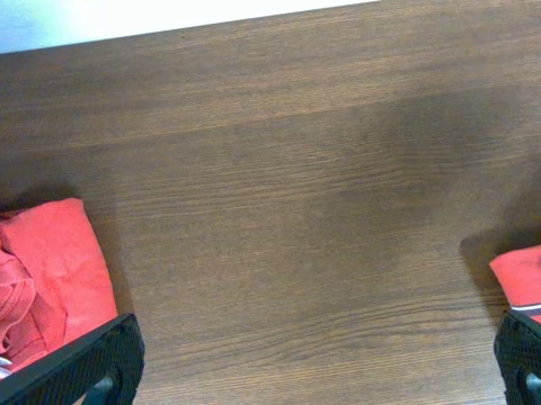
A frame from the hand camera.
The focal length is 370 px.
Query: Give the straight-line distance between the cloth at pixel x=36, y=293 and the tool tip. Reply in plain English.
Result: Approximately 401 millimeters.
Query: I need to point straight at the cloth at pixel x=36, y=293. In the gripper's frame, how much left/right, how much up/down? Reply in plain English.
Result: The gripper should go 290 millimeters to the left and 172 millimeters down.
